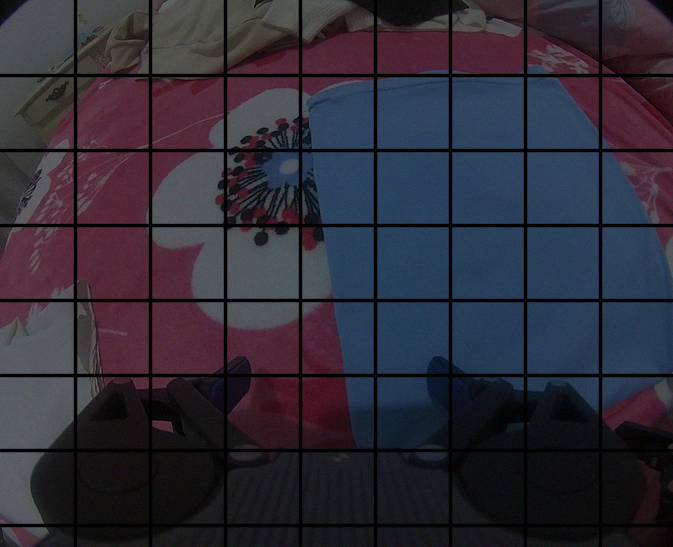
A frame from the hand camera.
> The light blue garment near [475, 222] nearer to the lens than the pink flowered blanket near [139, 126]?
Yes.
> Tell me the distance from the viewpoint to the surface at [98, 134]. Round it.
Somewhere near 30 cm.
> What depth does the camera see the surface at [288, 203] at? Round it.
Roughly 20 cm from the viewpoint.
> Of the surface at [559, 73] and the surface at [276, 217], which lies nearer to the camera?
The surface at [276, 217], it seems.
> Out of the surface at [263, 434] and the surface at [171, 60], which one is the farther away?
The surface at [171, 60], it's more distant.
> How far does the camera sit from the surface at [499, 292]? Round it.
About 14 cm.
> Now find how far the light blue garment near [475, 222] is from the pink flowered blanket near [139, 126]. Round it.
Approximately 37 cm.
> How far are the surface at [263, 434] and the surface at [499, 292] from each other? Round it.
It comes to 14 cm.
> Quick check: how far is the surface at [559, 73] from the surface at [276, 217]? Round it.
They're about 35 cm apart.
